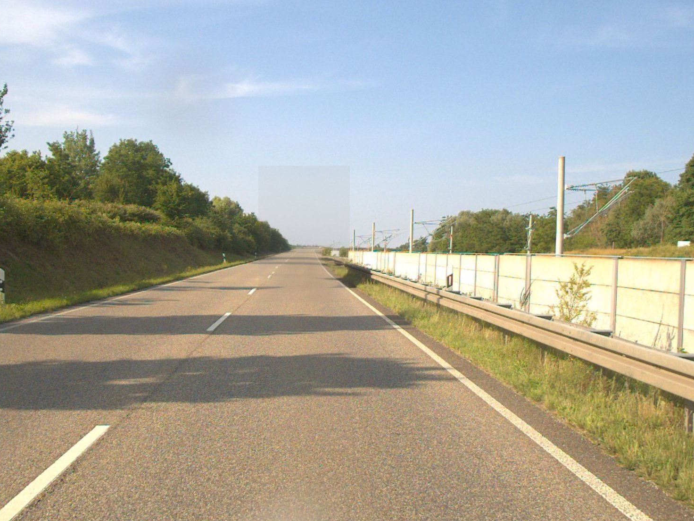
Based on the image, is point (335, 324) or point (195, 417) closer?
point (195, 417)

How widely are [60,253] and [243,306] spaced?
14.0 metres

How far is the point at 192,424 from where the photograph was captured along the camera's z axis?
666 cm

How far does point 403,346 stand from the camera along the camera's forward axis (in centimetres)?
1238

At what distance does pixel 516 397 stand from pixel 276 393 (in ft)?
8.43

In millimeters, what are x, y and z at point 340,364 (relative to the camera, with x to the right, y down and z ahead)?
(-94, 1351, 10438)

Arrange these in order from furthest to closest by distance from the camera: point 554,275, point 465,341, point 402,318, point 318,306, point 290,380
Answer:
point 554,275 → point 318,306 → point 402,318 → point 465,341 → point 290,380

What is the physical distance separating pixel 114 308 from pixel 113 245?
2547cm

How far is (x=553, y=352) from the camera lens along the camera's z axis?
10.7 metres

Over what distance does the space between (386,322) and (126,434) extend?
10.9 m

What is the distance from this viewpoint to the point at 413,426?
22.3ft

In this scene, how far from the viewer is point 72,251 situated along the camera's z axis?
34.0m

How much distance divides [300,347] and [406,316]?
225 inches

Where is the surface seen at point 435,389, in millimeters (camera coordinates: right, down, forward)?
(1004, 1386, 8678)

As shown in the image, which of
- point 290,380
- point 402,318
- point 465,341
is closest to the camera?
point 290,380

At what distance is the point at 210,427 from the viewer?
21.6ft

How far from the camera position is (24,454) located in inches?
219

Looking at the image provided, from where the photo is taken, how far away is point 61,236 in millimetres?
31734

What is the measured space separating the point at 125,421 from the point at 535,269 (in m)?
28.5

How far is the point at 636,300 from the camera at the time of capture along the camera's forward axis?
90.1ft

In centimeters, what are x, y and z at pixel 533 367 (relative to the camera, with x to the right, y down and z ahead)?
(235, 129, 974)

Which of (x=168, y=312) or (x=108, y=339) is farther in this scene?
(x=168, y=312)
